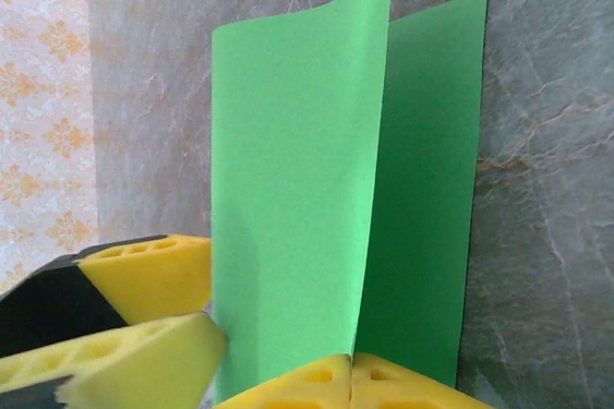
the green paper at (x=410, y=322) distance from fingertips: 2 cm
